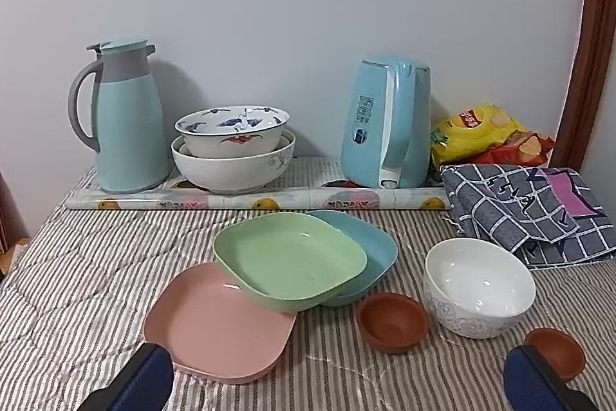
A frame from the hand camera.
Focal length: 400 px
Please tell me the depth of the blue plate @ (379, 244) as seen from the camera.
48 centimeters
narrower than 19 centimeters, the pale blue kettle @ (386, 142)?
Yep
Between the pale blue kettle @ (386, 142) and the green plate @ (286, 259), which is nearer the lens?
The green plate
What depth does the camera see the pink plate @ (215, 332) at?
37 centimeters
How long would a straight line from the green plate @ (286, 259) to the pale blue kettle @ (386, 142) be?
24 centimeters
